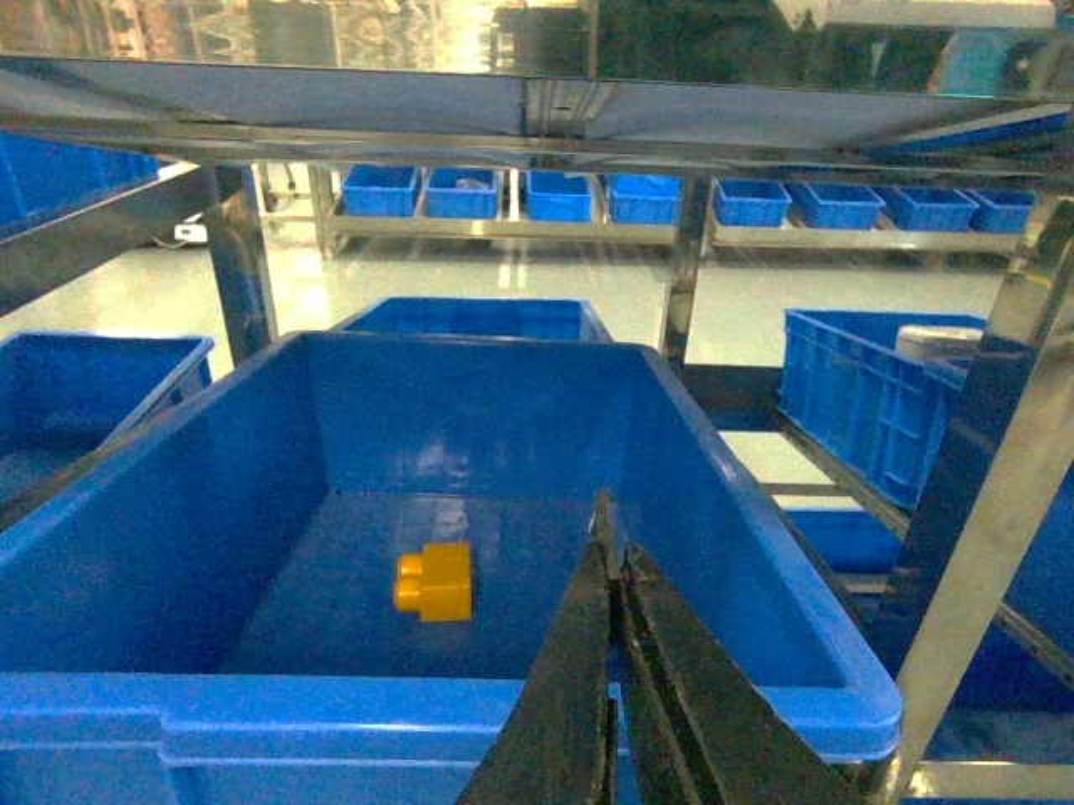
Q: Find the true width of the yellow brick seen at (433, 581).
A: 6.0cm
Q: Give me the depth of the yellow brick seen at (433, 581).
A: 51.3cm
